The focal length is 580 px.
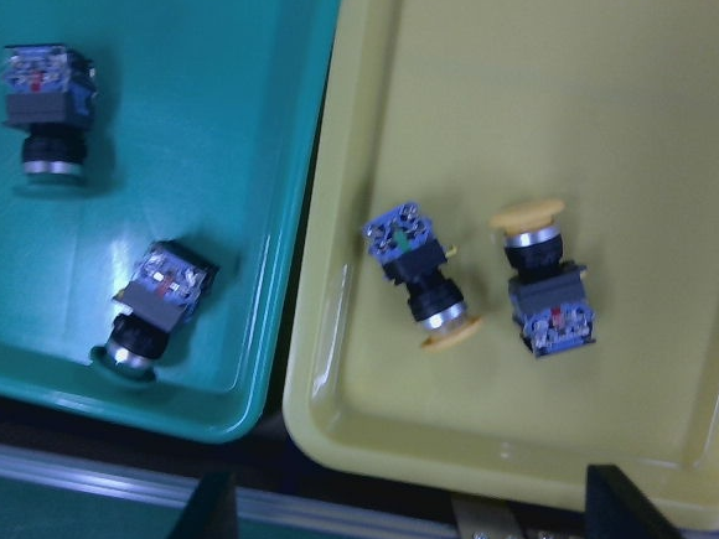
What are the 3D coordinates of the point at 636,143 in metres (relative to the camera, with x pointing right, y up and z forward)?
(0.146, 0.067, 0.303)

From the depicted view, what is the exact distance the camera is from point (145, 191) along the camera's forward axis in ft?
1.055

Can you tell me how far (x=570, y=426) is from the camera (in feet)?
1.064

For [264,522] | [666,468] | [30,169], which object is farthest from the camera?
[666,468]

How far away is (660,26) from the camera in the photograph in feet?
0.969

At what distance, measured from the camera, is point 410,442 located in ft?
1.032

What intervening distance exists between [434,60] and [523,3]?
5.3cm

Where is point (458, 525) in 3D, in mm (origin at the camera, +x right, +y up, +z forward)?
(49, -128, 287)

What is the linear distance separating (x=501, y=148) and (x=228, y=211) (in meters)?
0.152

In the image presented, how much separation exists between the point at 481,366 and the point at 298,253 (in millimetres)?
120

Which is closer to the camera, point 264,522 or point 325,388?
point 264,522

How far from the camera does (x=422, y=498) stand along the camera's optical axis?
31.9 cm

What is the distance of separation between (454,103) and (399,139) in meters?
0.034

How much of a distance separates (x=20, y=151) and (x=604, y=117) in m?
0.320

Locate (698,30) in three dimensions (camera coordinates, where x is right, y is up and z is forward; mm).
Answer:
(174, 123, 295)

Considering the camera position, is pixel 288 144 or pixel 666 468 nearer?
pixel 288 144

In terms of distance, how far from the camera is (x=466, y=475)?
303 millimetres

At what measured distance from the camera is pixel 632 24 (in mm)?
296

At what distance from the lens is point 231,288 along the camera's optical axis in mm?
325

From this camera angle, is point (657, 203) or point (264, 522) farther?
point (657, 203)

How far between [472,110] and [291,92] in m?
0.097

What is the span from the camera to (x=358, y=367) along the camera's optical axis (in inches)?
12.88

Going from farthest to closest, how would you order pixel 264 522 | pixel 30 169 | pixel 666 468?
pixel 666 468
pixel 30 169
pixel 264 522
